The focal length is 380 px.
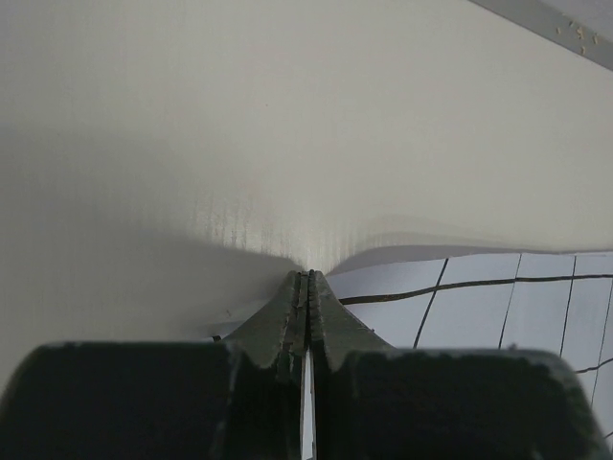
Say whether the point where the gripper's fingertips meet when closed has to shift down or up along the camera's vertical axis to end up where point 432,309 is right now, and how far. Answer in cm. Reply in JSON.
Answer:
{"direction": "down", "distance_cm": 2.2}

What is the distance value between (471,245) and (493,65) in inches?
3.95

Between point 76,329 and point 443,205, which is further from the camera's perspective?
point 443,205

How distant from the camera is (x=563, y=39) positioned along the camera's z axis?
0.239 metres

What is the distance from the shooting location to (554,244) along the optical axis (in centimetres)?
26.3

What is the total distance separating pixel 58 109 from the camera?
106mm

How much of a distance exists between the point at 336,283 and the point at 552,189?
18.5cm

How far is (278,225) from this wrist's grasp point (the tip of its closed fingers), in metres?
0.024

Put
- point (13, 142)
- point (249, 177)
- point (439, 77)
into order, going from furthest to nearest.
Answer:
point (439, 77) → point (249, 177) → point (13, 142)

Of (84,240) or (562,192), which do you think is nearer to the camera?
(84,240)

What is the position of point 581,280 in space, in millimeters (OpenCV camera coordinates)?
(215, 36, 290)

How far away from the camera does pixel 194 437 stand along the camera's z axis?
2.9 centimetres

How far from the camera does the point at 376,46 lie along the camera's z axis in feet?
0.530

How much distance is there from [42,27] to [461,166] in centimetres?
18.4

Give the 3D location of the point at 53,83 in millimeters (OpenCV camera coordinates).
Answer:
(-71, -42, 104)

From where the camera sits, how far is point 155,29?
11.6 cm

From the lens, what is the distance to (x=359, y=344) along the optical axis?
3.02 inches

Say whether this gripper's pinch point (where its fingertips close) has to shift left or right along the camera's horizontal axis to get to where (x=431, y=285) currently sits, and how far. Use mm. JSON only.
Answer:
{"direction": "right", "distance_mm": 66}

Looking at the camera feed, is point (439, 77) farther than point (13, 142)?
Yes

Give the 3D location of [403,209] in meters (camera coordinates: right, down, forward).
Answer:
(0.047, -0.012, 0.182)

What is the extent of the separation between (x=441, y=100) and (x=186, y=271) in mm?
146

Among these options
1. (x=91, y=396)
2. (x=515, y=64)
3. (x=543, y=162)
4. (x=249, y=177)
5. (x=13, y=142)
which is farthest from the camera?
(x=543, y=162)

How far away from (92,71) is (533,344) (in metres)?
0.298

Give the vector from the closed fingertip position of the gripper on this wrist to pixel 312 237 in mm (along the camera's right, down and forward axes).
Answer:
(2, -17, 7)

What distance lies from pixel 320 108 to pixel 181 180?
0.206ft

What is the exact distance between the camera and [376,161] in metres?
0.169

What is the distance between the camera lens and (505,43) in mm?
209
